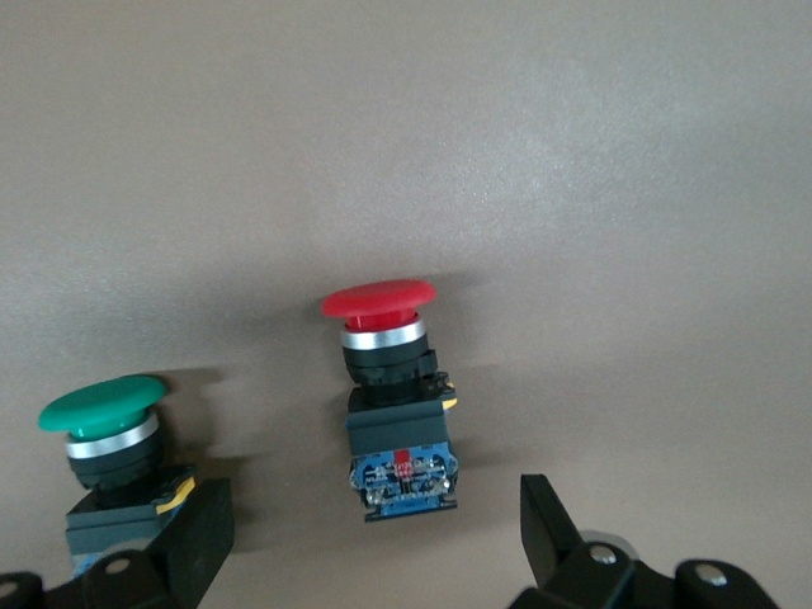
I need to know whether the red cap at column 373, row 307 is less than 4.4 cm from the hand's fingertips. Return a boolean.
false
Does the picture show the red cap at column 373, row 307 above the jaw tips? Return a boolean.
true
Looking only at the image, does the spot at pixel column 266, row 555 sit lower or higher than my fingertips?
lower
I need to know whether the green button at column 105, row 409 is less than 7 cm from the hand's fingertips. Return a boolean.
false
